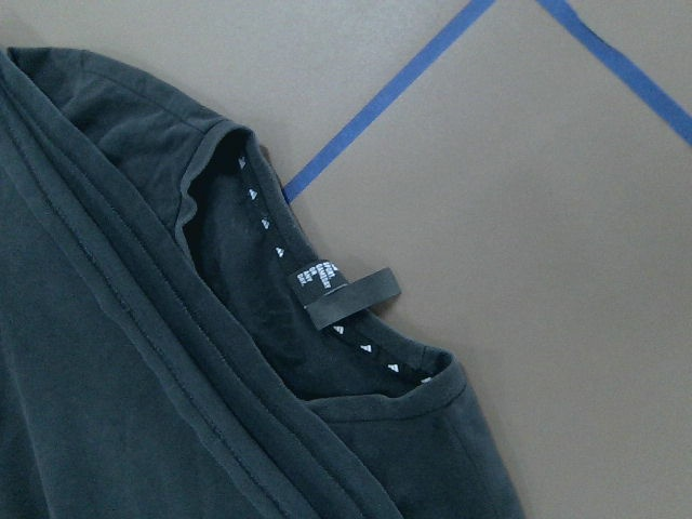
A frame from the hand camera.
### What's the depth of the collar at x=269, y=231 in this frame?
approx. 297 mm

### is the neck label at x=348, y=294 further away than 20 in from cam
nope

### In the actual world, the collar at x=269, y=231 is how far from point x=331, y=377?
approx. 93 mm

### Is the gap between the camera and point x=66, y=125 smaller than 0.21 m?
nope

